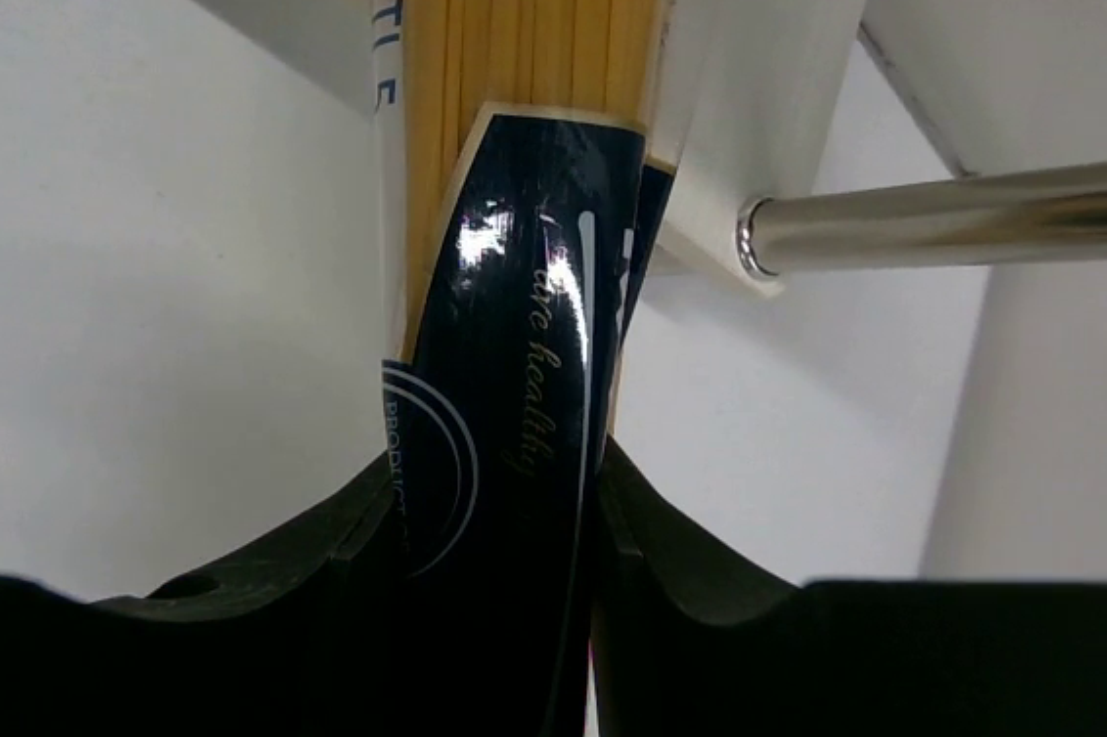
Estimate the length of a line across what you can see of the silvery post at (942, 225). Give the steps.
Actual size ≈ 2.3 cm
Endpoints: (940, 183), (944, 265)
Apparent size = √((944 - 940)² + (265 - 183)²) = 82 px
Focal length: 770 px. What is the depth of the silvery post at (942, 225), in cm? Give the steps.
Distance from the camera = focal length × actual size / apparent size = 770 × 2.3 / 82 = 21.6 cm
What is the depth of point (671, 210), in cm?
23.7
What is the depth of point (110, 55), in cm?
19.9
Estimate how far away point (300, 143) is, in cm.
23.2
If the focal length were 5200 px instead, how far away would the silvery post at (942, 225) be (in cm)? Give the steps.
Distance from the camera = focal length × actual size / apparent size = 5200 × 2.3 / 82 = 145.9 cm
